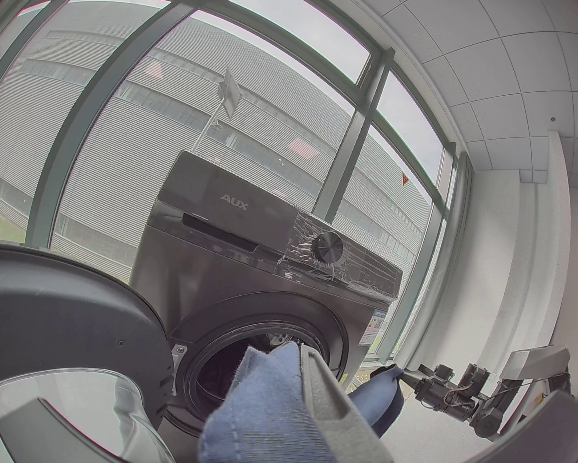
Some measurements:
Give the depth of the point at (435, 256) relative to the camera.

1865 mm from the camera.

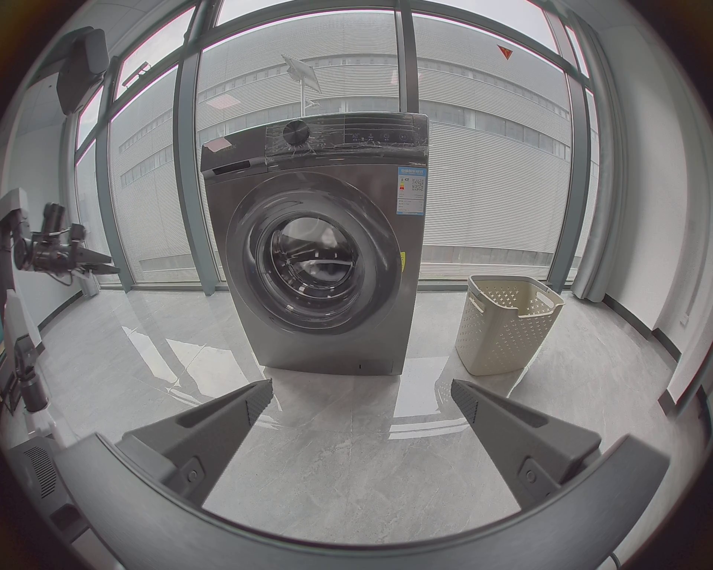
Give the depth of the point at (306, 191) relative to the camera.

427 mm from the camera.

